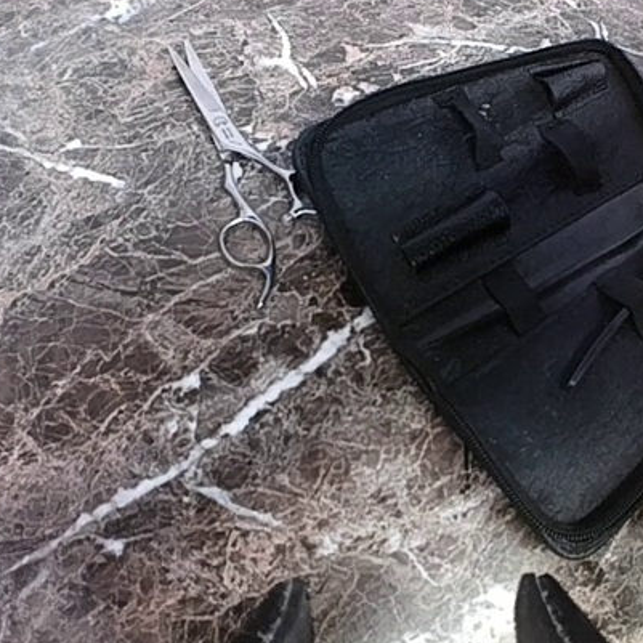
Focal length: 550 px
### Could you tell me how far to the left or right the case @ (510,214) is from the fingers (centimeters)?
4.7 to the right

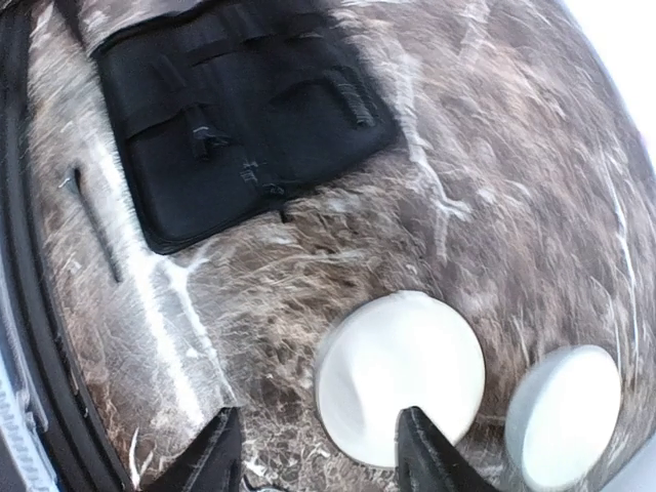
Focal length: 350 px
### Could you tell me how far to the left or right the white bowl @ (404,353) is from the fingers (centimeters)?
5.0 to the right

